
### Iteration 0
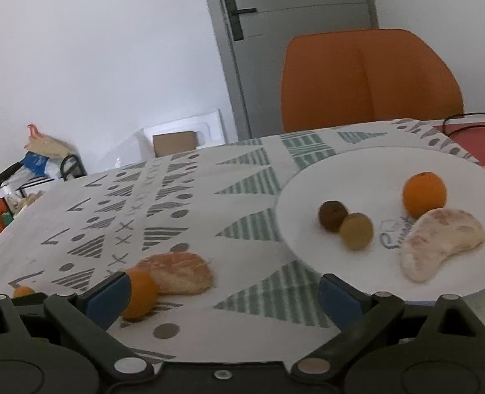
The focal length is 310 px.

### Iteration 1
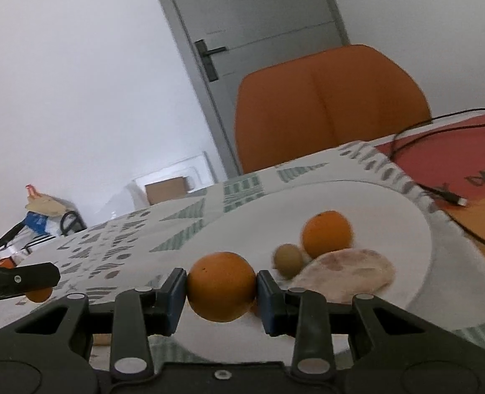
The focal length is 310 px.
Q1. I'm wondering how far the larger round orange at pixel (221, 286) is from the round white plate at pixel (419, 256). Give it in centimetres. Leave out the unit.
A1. 13.0

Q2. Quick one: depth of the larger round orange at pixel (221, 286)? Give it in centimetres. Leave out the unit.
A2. 12.1

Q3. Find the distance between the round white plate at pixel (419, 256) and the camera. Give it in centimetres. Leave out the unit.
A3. 17.2

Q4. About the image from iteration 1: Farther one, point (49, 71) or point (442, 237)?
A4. point (49, 71)

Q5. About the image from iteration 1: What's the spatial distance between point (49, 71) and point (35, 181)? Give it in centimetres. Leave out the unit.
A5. 75.8

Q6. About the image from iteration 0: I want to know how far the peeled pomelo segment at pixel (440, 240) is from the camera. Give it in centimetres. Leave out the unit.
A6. 19.6

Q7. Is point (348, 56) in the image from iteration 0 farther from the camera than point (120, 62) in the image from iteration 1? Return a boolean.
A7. false

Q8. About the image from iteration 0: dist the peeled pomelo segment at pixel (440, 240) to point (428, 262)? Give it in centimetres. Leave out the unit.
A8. 2.2

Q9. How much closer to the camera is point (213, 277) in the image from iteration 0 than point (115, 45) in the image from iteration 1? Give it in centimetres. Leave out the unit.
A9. 126.0

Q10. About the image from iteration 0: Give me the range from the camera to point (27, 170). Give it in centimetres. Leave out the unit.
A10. 167.1

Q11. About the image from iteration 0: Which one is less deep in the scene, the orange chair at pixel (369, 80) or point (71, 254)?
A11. point (71, 254)

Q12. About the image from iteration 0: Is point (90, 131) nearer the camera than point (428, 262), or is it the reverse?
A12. point (428, 262)

